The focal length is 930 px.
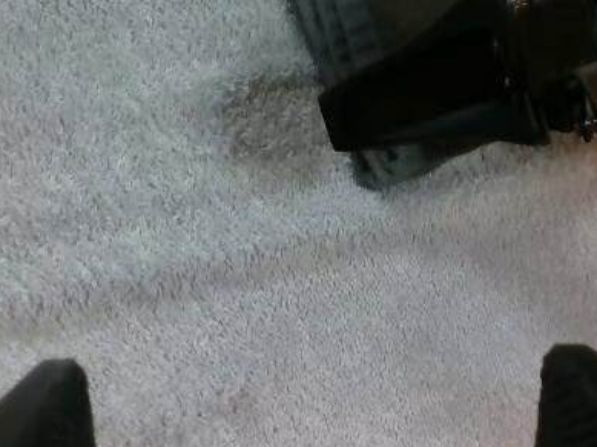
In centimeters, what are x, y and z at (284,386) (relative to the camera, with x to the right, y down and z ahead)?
(-0.5, 5.8, 33.7)

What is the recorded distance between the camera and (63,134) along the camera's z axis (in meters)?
0.311

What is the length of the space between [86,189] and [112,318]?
0.044 metres

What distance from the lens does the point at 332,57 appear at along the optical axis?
0.375m

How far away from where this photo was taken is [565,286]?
428 millimetres

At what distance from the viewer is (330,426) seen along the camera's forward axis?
13.55 inches

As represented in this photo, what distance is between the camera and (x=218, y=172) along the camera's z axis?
0.340 m

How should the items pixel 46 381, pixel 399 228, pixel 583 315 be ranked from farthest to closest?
pixel 583 315, pixel 399 228, pixel 46 381

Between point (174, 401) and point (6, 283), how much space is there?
0.221ft

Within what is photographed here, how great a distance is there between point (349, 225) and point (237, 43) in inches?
3.27

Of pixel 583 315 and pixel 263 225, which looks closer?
pixel 263 225

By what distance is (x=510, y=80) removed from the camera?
0.872 feet

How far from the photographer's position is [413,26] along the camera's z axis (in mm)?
393

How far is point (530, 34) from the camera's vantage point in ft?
0.828

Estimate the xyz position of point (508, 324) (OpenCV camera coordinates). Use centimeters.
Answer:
(9.0, 4.3, 40.4)

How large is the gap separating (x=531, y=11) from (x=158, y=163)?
140 mm

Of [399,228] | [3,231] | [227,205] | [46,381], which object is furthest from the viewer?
[399,228]

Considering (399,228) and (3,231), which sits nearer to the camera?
(3,231)

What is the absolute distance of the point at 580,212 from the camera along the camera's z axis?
0.445 metres

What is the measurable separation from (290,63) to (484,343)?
14.1 cm

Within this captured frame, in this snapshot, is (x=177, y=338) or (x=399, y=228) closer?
(x=177, y=338)

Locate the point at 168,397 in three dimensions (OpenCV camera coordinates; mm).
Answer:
(-43, 57, 312)

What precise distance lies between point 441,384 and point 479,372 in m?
0.022
